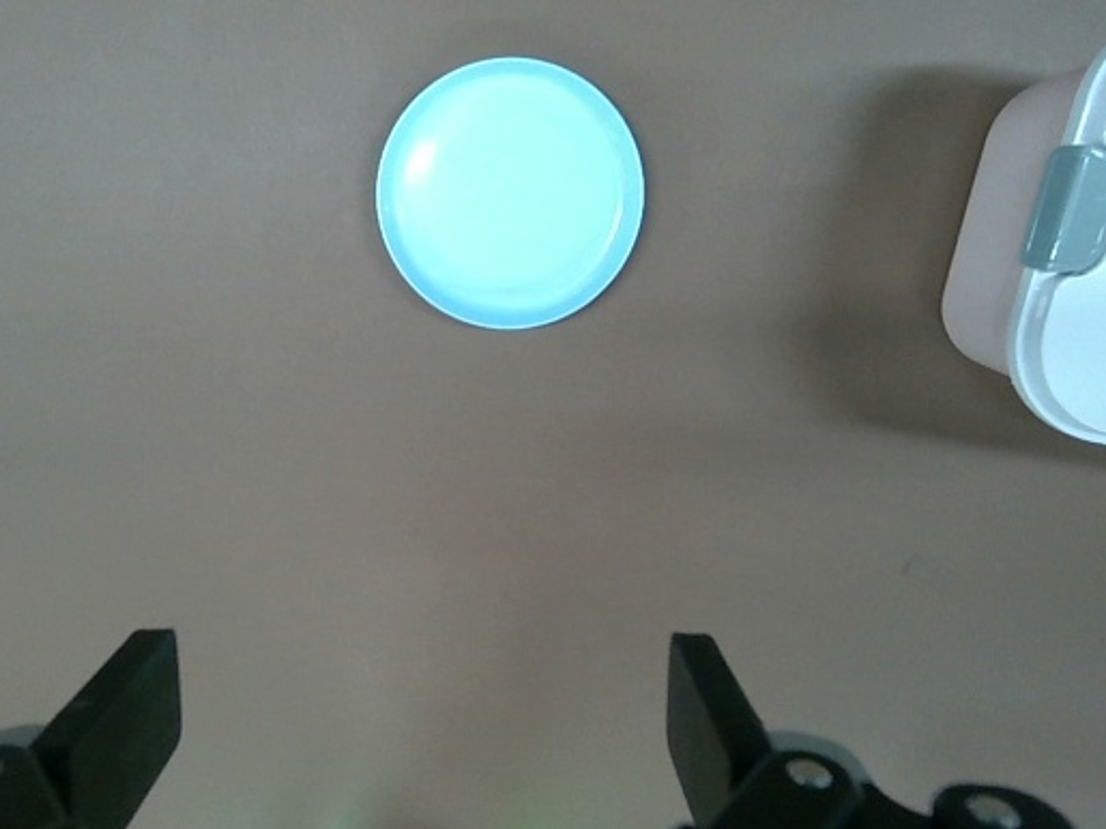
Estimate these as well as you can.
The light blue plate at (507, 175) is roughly 19 cm across.
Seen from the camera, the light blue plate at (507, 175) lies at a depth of 59 cm.
